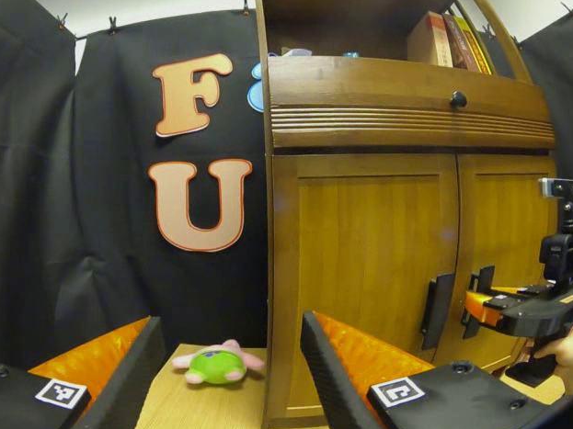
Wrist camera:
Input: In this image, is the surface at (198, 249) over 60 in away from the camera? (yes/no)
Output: No
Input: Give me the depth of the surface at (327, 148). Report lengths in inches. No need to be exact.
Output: Around 13 in
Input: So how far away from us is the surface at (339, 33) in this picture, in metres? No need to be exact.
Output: Around 0.66 m
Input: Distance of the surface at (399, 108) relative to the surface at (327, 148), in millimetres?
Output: Around 111 mm
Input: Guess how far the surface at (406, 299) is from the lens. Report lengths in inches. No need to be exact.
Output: Around 14 in
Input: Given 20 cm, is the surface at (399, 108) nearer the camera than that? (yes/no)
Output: No
